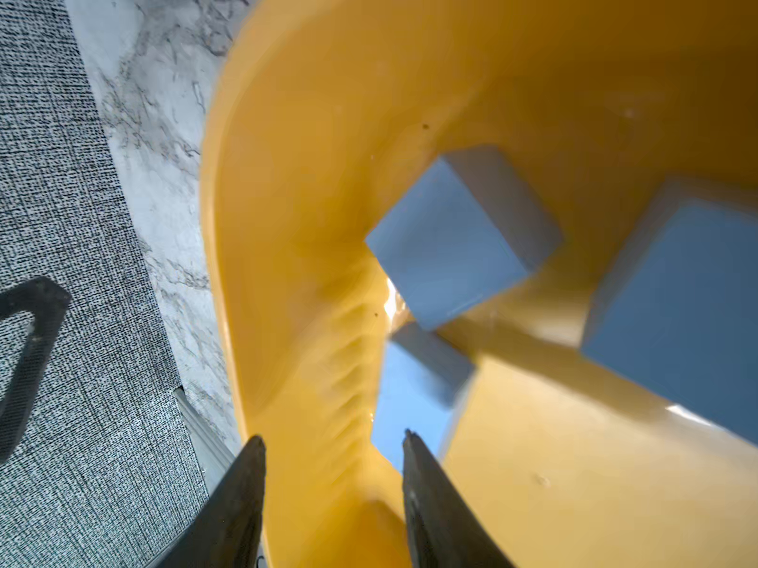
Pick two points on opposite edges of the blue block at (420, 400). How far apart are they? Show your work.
Real size ~ 2.8 cm
Edges: (380, 387), (458, 413)
Size in pixels = sqrt((458 - 380)**2 + (413 - 387)**2) = 82 px
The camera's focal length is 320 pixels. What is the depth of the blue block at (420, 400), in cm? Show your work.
Depth = focal length * real size / size in pixels = 320 * 2.8 / 82 = 10.9 cm
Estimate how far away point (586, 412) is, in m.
0.09
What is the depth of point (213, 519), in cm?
6.6
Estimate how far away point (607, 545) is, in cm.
10.0
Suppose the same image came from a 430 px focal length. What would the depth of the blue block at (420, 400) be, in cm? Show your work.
Depth = focal length * real size / size in pixels = 430 * 2.8 / 82 = 14.7 cm
